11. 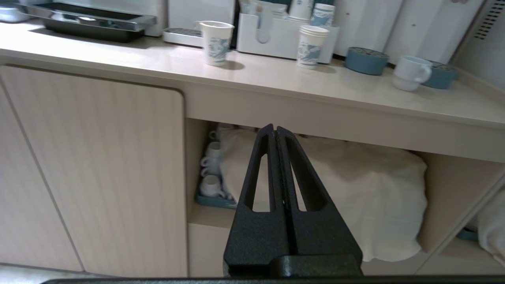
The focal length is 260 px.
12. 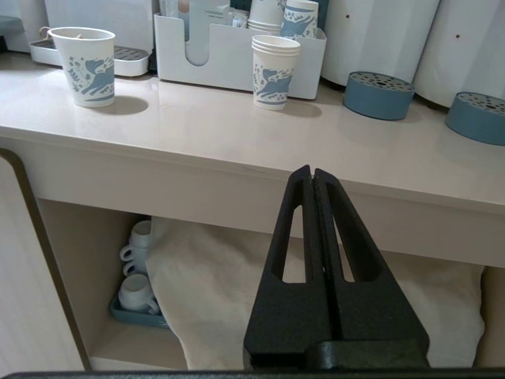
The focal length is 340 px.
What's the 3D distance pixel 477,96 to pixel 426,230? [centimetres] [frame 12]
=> ~33.6 centimeters
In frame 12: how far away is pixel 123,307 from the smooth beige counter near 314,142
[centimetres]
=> ~55.9 centimeters
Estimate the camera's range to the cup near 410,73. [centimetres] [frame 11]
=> ~63.0 centimeters
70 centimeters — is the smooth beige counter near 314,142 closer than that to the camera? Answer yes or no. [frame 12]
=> yes
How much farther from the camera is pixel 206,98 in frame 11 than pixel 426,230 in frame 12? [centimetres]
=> 15.9 centimeters
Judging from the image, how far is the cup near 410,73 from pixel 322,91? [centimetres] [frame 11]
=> ~24.5 centimeters
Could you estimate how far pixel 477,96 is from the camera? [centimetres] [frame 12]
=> ~58.5 centimeters
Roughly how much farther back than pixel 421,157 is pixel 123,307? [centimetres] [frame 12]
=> ~29.4 centimeters
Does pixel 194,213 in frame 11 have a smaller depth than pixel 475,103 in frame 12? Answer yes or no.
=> no
